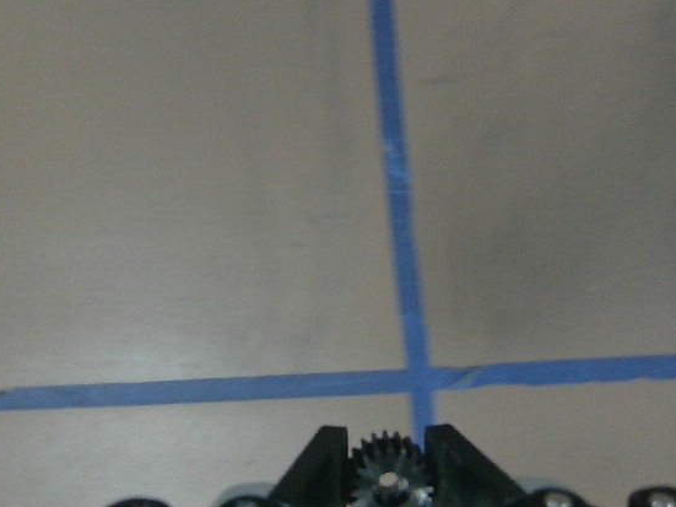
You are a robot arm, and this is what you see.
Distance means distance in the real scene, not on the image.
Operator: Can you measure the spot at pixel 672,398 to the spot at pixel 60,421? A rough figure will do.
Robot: about 255 millimetres
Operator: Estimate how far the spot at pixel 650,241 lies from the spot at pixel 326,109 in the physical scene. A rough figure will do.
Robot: about 139 millimetres
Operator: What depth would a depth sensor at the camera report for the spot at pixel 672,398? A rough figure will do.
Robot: about 226 millimetres
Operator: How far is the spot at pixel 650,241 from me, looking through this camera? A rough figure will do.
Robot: about 224 millimetres
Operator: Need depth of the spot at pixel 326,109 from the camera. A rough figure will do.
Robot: about 232 millimetres
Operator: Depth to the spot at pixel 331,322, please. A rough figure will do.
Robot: about 236 millimetres
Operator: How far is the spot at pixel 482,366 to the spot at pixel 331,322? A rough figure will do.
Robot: about 64 millimetres
